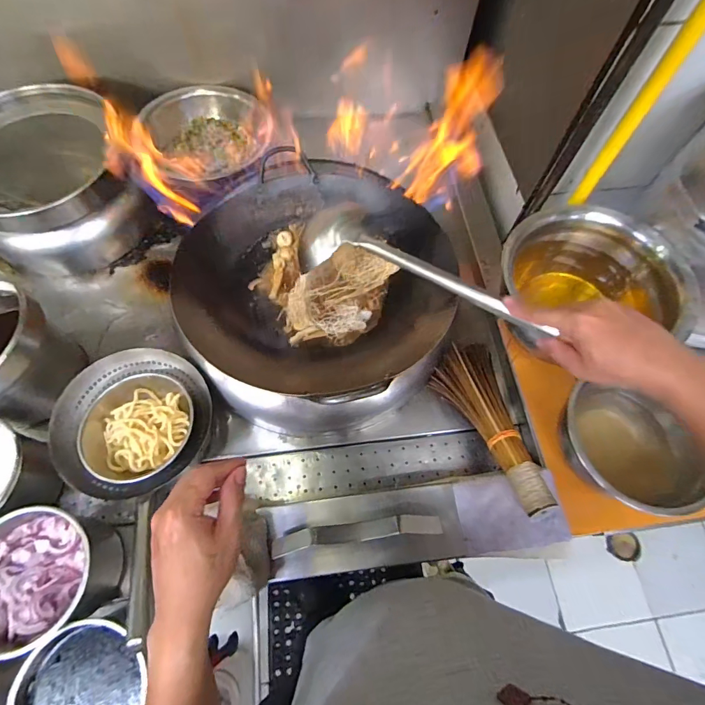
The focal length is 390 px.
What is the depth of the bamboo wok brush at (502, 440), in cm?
63.4
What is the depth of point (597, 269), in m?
0.582
